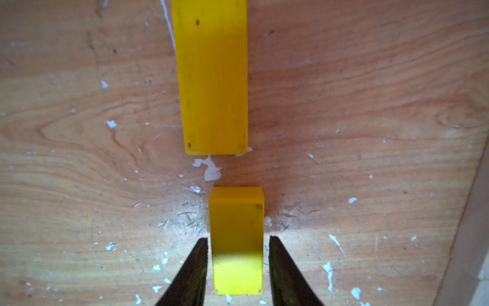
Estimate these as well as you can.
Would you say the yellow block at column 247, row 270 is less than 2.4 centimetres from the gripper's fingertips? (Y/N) Y
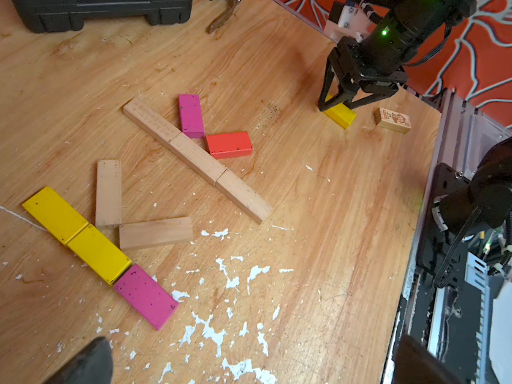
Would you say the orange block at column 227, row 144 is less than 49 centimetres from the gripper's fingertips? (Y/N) Y
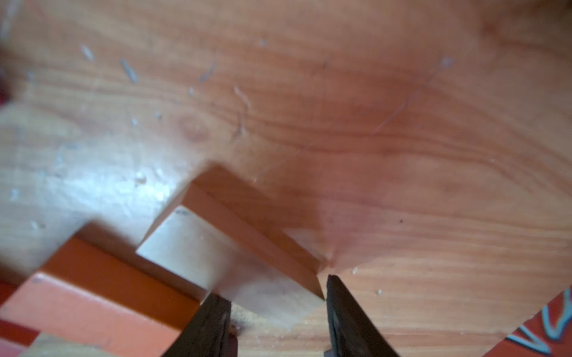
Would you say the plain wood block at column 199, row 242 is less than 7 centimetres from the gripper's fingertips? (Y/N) Y
